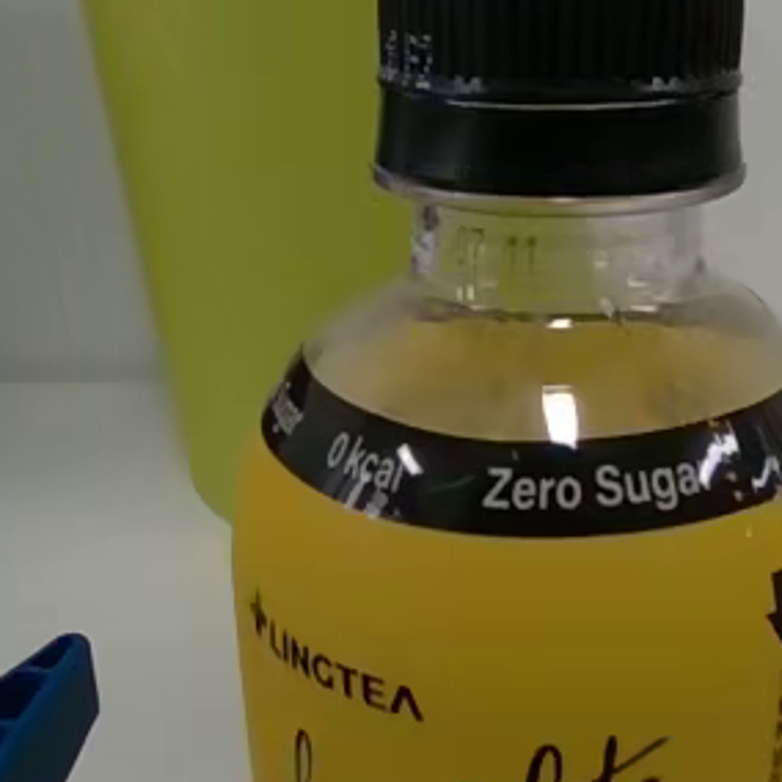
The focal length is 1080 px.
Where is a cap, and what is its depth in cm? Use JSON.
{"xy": [629, 48], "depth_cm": 7.9}
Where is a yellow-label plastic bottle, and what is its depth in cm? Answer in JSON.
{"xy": [554, 618], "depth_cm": 7.9}
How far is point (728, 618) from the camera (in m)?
0.081
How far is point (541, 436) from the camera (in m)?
0.083
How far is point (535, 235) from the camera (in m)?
0.086
